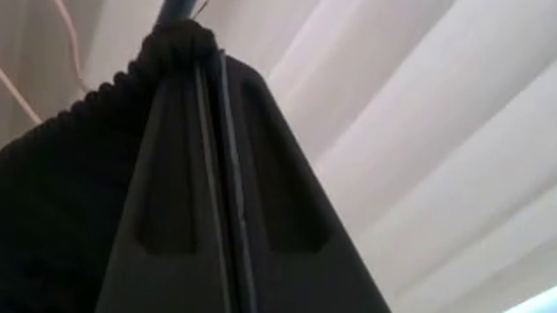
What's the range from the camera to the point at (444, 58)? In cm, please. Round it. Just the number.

74

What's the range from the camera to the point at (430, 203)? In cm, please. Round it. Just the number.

101

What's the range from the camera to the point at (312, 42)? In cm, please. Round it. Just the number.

70

